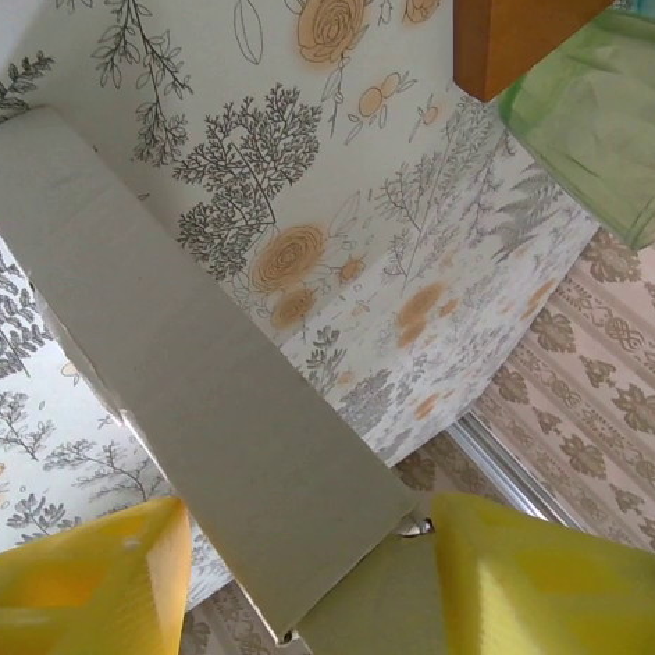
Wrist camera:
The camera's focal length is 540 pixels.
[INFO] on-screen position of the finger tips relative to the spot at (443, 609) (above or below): Above.
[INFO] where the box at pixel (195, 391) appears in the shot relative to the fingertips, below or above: Above.
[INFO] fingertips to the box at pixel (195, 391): 1.2 in.
